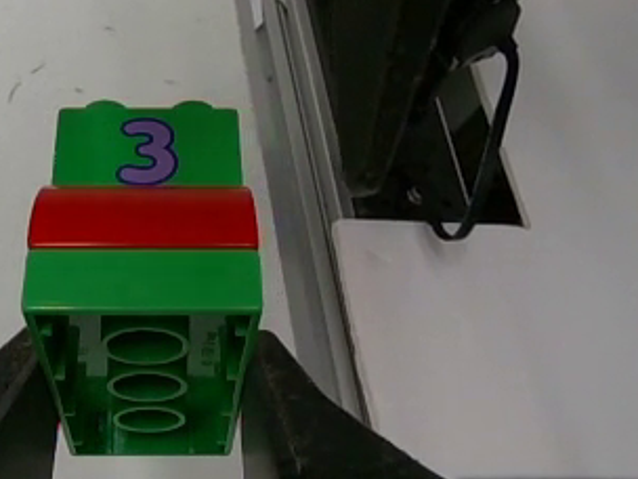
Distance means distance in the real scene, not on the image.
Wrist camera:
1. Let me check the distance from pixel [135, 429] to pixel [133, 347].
Around 3.0 centimeters.
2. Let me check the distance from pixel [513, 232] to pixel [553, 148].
Around 8.2 centimeters.
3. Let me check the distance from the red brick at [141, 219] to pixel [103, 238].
Around 0.6 centimeters.
